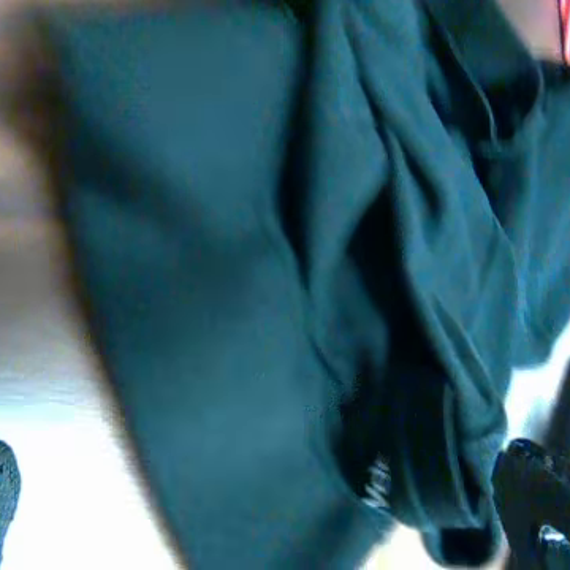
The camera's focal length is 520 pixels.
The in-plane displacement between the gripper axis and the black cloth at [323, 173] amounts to 2 centimeters right and 4 centimeters up.
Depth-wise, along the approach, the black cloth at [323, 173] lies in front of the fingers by 7 centimeters.
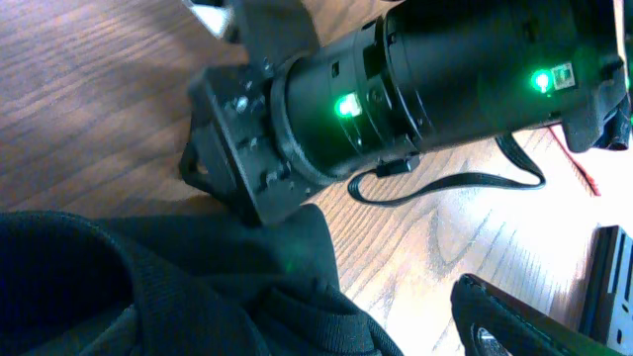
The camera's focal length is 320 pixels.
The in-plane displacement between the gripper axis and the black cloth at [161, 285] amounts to 4 centimeters left and 1 centimeter up.
